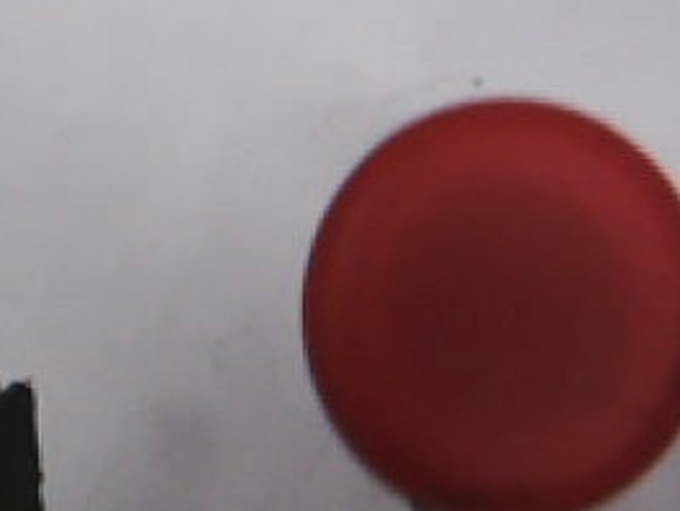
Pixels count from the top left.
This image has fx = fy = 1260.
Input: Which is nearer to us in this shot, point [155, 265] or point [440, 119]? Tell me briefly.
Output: Point [440, 119] is nearer the lens.
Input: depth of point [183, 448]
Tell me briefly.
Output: Close to 19.0 cm.
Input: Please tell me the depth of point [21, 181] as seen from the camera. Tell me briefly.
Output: It's roughly 19.4 cm from the lens.
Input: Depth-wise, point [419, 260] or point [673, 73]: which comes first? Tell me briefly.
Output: I'd say point [419, 260].
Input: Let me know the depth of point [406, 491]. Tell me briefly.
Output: Close to 11.6 cm.
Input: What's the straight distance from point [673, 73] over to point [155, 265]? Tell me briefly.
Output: 8.5 cm
